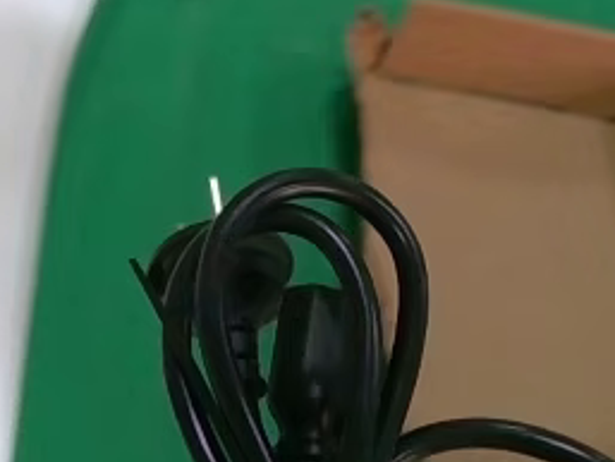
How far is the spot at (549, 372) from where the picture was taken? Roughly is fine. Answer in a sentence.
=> The depth of the spot at (549, 372) is 45 cm.
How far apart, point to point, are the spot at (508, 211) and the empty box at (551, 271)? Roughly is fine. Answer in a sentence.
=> Measured in 3D, the distance from the spot at (508, 211) to the empty box at (551, 271) is 4 cm.
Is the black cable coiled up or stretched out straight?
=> Coiled up
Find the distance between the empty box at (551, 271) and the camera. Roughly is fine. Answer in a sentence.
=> The camera sees the empty box at (551, 271) at a depth of 49 cm.
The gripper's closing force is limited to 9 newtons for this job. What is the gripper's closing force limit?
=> 9 newtons
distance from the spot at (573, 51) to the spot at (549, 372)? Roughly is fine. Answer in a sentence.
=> The 3D distance between the spot at (573, 51) and the spot at (549, 372) comes to 18 cm.
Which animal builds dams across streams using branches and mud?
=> The beaver
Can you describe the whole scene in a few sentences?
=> A black cable with a plug is looped in the lower middle of the view. To its right is brown cardboard with a folded or rolled edge at the top. Both are seen against a green surface, with a pale area along the left side.
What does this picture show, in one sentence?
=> A coiled black power cord lies in front of a brown cardboard piece on a green surface.
